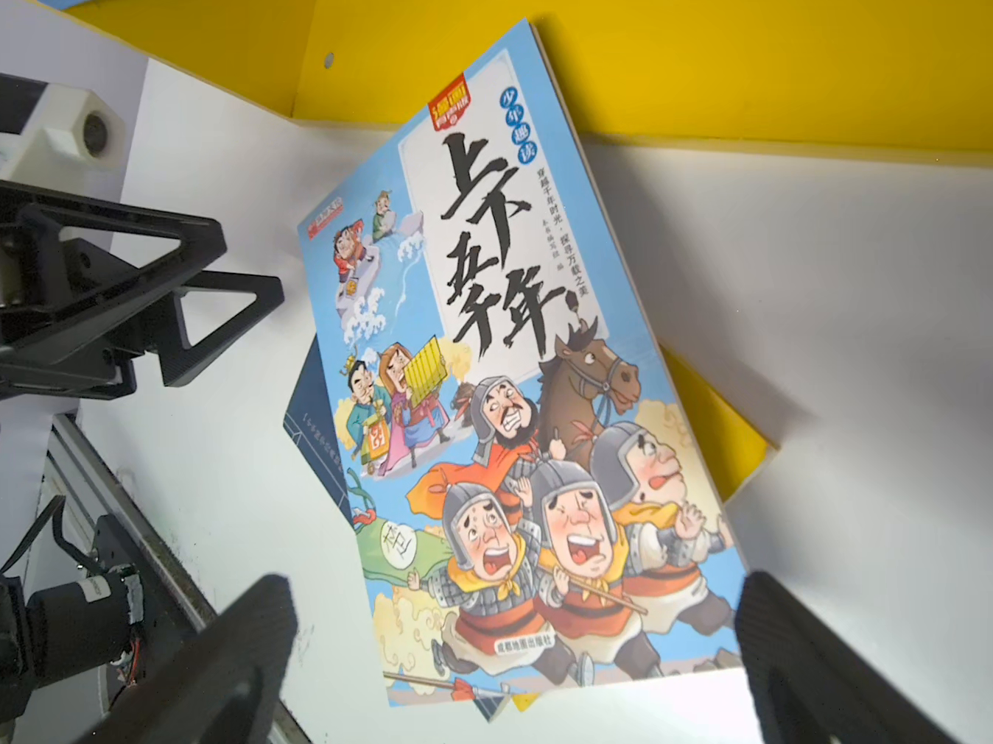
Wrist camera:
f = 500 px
What's the camera's distance to the cover at pixel (555,567)?
a) 28 cm
b) 7 cm
c) 12 cm
d) 18 cm
d
How long is it, the cover at pixel (555,567)?
a) 75 cm
b) 43 cm
c) 24 cm
c
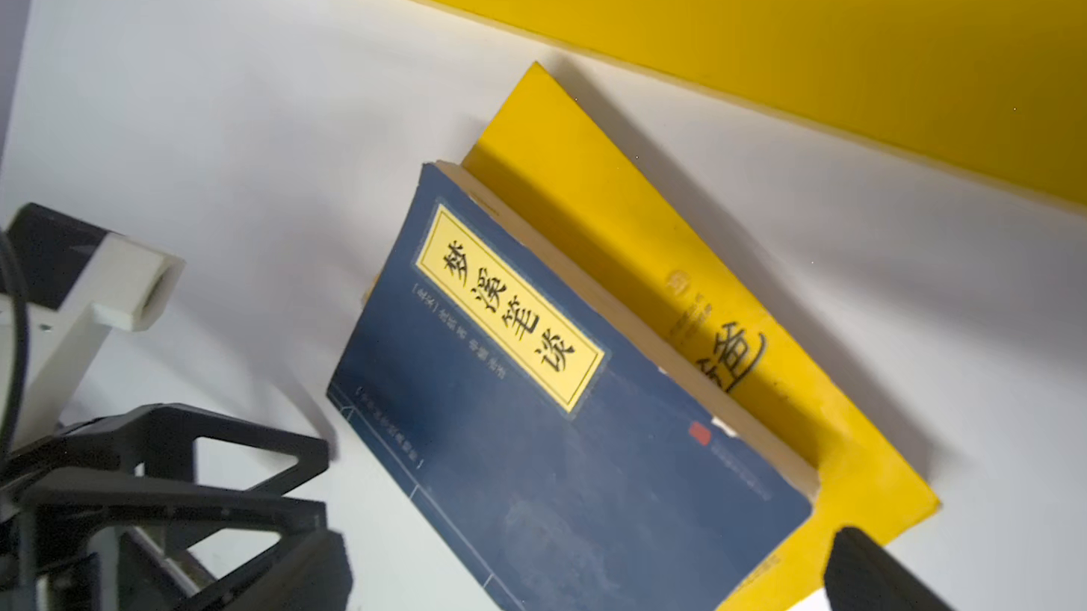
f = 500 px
What's the camera's distance to the yellow book at pixel (597,208)?
a) 74 cm
b) 31 cm
c) 48 cm
d) 20 cm
d
How long is it, the navy book at pixel (602,485)?
a) 31 cm
b) 11 cm
c) 18 cm
c
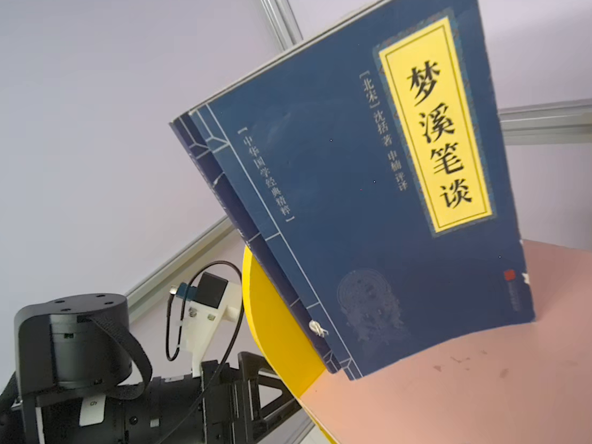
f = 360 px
What's the camera's distance to the navy book?
a) 6 cm
b) 18 cm
c) 10 cm
b
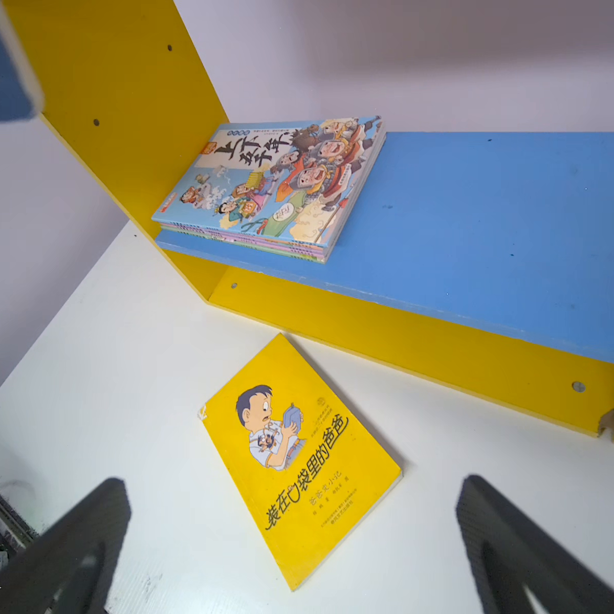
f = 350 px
What's the camera's distance to the yellow book?
a) 63 cm
b) 36 cm
b
